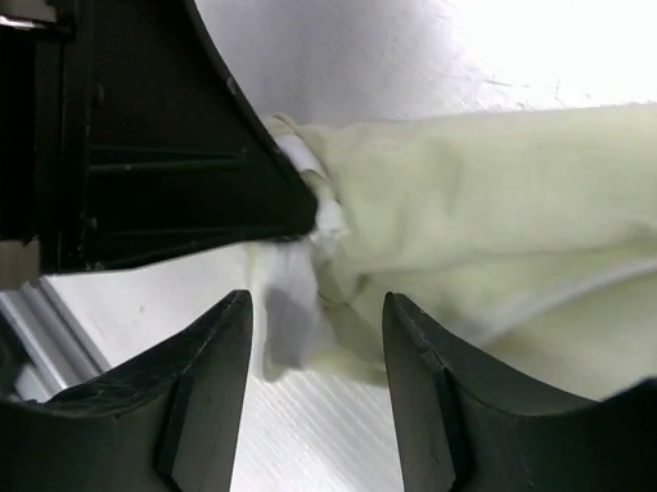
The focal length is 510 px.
<question>Report the depth value at pixel (328, 194). Reply in plain English.</question>
<answer>Approximately 15.9 cm.</answer>
<question>Depth estimate for pixel (370, 172), please. Reply in plain English.</question>
<answer>Around 15.3 cm.</answer>
<question>Please tell me the depth of pixel (94, 246) as seen from the camera. Reply in plain English.</question>
<answer>10.8 cm, roughly.</answer>
<question>How far off is pixel (295, 321) from whoever took this picture? Reply in plain English.</question>
<answer>It's 16.0 cm away.</answer>
